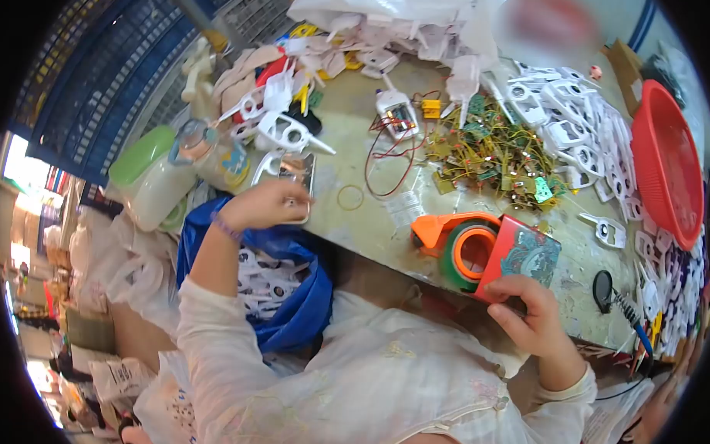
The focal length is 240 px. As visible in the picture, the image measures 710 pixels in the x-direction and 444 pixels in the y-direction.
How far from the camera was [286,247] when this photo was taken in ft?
1.48

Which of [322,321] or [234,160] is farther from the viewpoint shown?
[322,321]

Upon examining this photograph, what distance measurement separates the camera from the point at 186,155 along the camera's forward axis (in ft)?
1.15

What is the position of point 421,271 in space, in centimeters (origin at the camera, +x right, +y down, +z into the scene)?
(10.8, 8.1, 36.8)

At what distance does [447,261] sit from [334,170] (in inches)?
10.43

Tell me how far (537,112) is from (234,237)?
558mm

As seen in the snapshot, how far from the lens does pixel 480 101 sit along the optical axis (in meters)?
0.39

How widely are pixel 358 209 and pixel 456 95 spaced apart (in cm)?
29.1

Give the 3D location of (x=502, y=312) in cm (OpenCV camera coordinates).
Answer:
(15.3, 9.4, 19.9)

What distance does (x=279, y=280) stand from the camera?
51.1 cm

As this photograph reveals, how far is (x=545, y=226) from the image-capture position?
33.4cm

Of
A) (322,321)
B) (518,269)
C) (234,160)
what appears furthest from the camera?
(322,321)

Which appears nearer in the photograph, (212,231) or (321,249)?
(212,231)

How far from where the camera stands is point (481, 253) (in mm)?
353

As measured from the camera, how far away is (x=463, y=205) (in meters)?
0.38

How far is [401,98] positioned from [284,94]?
241 mm

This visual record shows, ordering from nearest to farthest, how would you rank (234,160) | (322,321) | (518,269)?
1. (518,269)
2. (234,160)
3. (322,321)

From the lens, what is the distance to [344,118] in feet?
1.56

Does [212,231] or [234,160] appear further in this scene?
[234,160]

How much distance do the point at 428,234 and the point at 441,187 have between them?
0.12m

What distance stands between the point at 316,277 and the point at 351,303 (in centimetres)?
11.1

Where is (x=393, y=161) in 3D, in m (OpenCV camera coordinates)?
(0.070, -0.110, 0.423)

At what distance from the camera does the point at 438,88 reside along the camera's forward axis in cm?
44.5
